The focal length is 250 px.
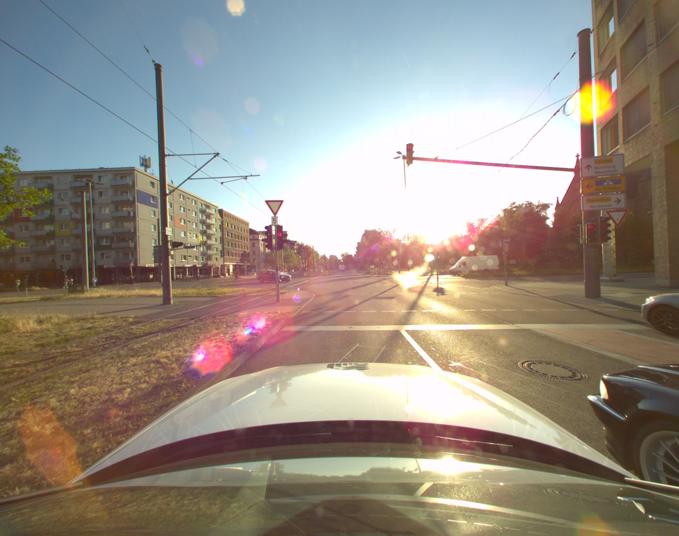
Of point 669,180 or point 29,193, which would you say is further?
point 669,180

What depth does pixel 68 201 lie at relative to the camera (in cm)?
4633

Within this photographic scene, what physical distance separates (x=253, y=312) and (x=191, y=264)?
62881 millimetres

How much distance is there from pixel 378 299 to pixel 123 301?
1312cm

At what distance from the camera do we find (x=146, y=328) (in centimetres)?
719

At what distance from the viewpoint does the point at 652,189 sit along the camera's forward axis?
1302cm

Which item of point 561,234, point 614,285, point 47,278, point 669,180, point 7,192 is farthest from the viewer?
point 47,278

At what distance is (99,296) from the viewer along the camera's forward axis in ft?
53.2

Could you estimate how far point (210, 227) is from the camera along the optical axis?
233ft

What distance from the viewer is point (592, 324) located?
648cm

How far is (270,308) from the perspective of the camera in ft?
32.4

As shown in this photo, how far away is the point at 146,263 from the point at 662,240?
6409 centimetres

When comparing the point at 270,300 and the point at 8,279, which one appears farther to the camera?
the point at 8,279

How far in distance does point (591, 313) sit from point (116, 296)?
2345 cm

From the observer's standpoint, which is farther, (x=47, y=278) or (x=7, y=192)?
(x=47, y=278)

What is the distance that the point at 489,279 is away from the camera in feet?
82.9

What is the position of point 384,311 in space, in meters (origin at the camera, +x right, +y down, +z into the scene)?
(1.39, 1.52, 8.78)

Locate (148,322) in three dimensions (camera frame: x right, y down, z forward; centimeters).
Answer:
(-633, 178, 820)

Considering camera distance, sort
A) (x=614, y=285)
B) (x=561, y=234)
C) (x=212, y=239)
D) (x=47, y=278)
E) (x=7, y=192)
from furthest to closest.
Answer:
1. (x=212, y=239)
2. (x=47, y=278)
3. (x=561, y=234)
4. (x=614, y=285)
5. (x=7, y=192)

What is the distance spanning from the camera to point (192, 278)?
5442 centimetres

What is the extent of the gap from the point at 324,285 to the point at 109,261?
4744 centimetres

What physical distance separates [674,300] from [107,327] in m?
14.2

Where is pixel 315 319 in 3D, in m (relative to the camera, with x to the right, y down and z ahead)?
(-0.87, 1.56, 7.52)
